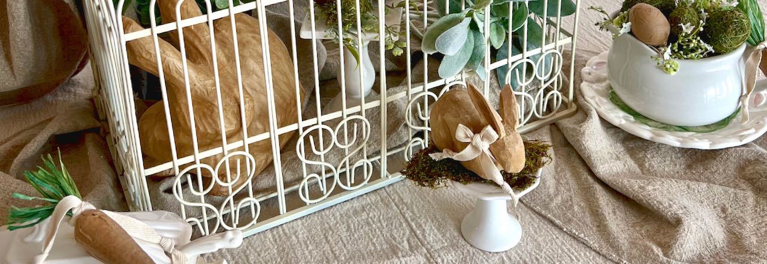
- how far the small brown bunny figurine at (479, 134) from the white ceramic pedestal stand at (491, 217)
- The distance is about 4.5 inches.
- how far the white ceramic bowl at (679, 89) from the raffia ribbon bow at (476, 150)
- The distance is about 11.2 inches.
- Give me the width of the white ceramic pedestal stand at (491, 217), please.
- Maybe 3.1 inches.
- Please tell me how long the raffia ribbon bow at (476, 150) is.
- I'd put the raffia ribbon bow at (476, 150) at 3.1 inches.
